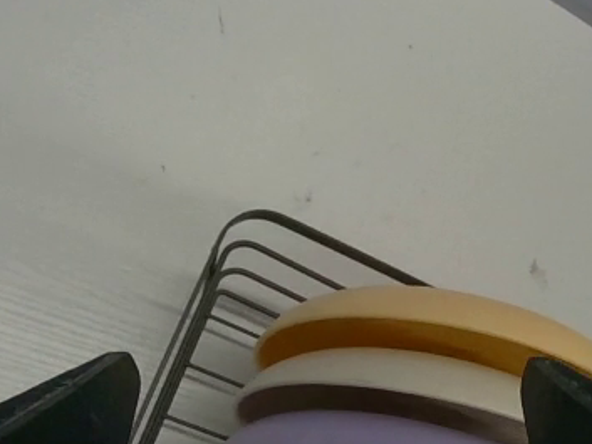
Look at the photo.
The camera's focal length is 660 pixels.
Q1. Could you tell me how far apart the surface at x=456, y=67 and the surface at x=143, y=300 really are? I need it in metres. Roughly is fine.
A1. 0.31 metres

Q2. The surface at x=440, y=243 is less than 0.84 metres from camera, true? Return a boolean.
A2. true

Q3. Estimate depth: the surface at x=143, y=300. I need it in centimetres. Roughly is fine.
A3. 38 centimetres

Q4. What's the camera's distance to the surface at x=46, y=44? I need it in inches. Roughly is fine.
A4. 16 inches

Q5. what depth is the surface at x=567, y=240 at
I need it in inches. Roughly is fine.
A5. 20 inches

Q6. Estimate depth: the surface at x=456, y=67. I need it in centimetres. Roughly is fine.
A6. 52 centimetres

